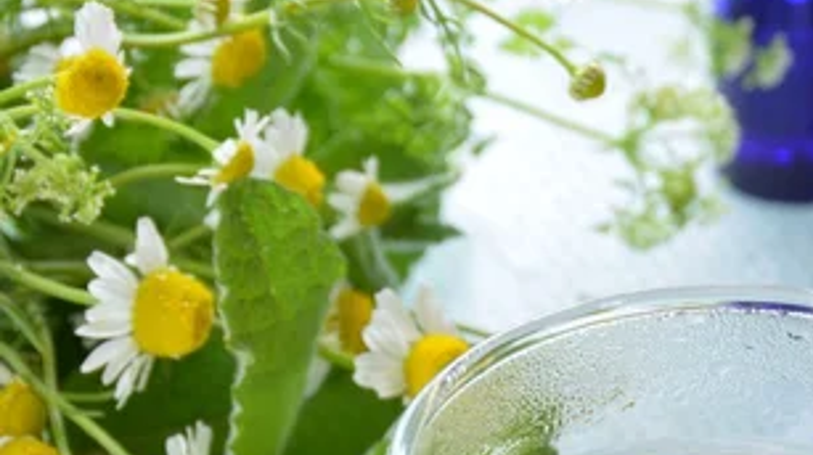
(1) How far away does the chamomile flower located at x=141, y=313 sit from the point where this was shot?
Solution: 0.482m
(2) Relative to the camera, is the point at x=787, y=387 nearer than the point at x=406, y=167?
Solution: Yes
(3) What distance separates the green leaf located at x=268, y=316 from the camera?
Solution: 0.488m
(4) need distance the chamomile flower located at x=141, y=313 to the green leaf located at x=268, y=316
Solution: 0.017m
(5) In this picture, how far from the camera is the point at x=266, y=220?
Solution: 0.486m
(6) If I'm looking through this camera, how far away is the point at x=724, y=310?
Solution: 0.460m
